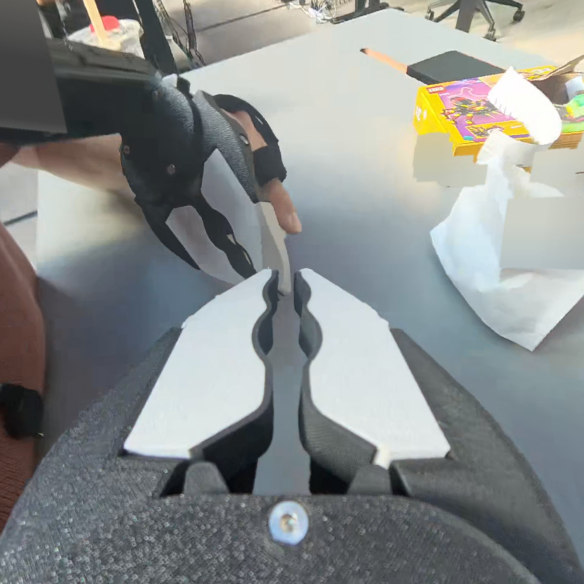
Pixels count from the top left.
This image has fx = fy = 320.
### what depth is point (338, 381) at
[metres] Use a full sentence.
From the viewpoint of this photo, point (338, 381) is 0.077 metres away.

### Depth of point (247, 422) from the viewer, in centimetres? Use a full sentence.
From the lens, point (247, 422) is about 6.7 centimetres away.

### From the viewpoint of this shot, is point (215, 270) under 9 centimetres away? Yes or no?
No.

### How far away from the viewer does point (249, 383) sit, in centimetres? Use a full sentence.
Seen from the camera, point (249, 383) lies at a depth of 7.6 centimetres.

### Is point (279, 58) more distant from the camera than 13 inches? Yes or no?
Yes.

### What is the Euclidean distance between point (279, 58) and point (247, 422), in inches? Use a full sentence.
From point (279, 58) to point (247, 422) it is 29.3 inches.

